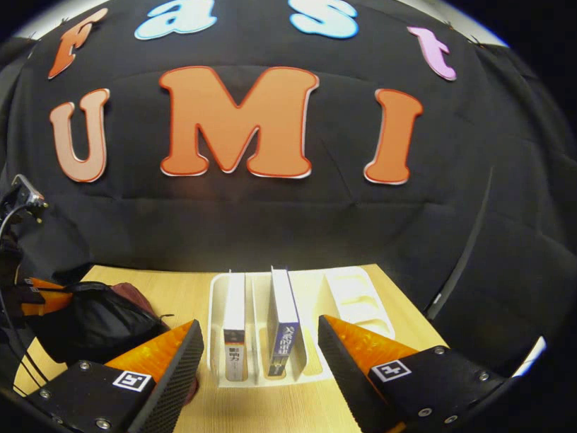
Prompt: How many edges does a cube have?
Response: Twelve edges

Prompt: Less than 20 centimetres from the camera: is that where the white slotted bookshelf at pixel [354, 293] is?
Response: No.

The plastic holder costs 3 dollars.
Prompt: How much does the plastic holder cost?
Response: The plastic holder costs 3 dollars.

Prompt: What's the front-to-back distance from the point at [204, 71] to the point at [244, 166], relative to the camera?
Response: 14.5 centimetres.

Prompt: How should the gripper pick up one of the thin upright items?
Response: Grip its sides and lift straight up.

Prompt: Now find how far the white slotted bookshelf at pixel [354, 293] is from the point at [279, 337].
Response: 22.6 centimetres.

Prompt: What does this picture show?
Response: A gripper with two orange fingers is over a wooden table, facing a cream slotted holder with thin upright items in it, in front of a black cloth with large letters.

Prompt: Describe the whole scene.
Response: A light wooden table stands in front of a black cloth decorated with big colourful letters. On the table is a cream plastic holder with slots, with two slim book-like items standing in it. The orange and black fingers of a gripper reach in from the bottom, and a dark bag-like item lies on the left.

